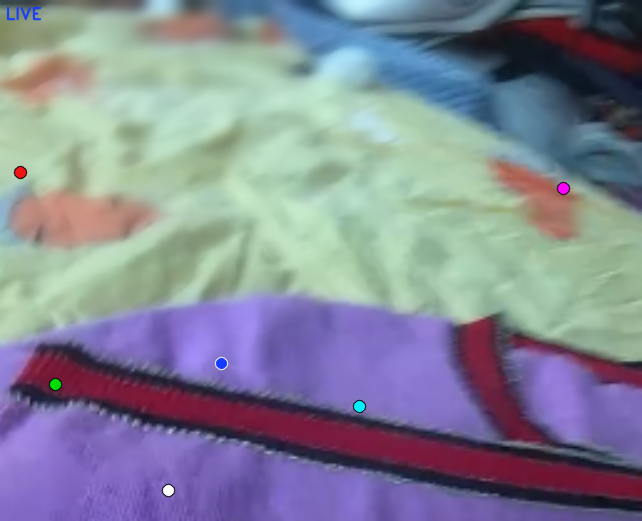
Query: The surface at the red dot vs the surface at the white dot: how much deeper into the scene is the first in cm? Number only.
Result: 15.2
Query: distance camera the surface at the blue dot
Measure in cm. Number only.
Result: 22.9
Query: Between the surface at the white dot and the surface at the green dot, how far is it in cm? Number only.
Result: 5.4
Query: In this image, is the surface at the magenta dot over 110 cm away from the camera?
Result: no
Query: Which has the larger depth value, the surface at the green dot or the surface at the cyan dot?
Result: surface at the cyan dot
